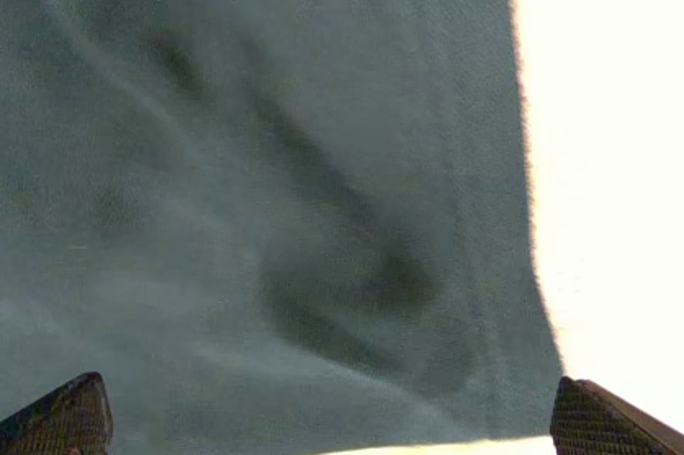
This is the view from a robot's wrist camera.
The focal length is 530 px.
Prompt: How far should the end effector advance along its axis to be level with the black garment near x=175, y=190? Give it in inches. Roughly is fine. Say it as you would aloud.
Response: Two inches.

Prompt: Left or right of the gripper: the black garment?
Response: Left.

